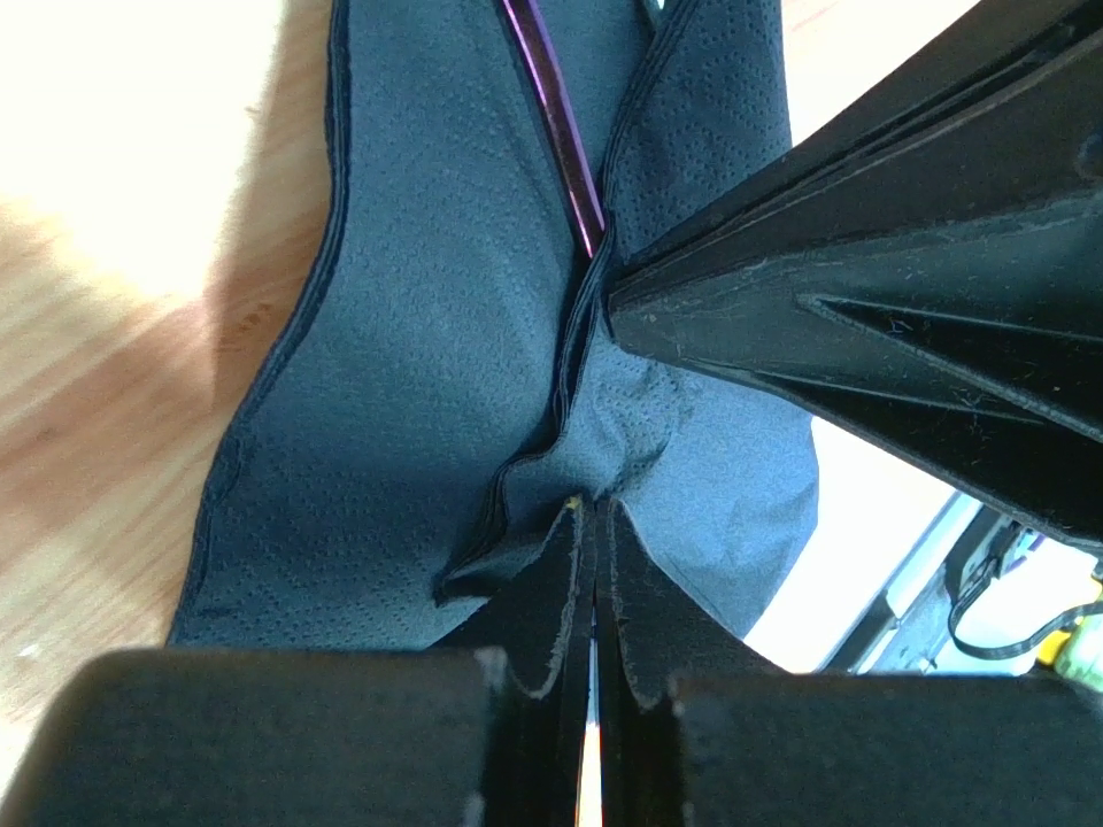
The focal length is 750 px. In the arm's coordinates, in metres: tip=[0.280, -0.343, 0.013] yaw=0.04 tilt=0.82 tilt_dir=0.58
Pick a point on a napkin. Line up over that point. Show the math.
Napkin: pixel (423, 345)
Where the gripper would land: (594, 515)
Offset right in the picture ≈ -0.034 m
Offset up in the picture ≈ 0.047 m
Picture right, in the arm's axes = (cos(yaw), sin(yaw)) = (cos(0.04), sin(0.04)) = (0.999, 0.040)
Picture up, in the arm's axes = (-sin(yaw), cos(yaw)) = (-0.040, 0.999)
Move = offset right * picture right + offset up * picture up = -0.034 * (0.999, 0.040) + 0.047 * (-0.040, 0.999) = (-0.036, 0.046) m
Target = tip + move = (0.280, -0.343) + (-0.036, 0.046) = (0.244, -0.297) m
Length of the move = sqrt((-0.036)^2 + 0.046^2) = 0.058 m
Lined up before moving (within 0.02 m)? 0.058 >= 0.02, so no
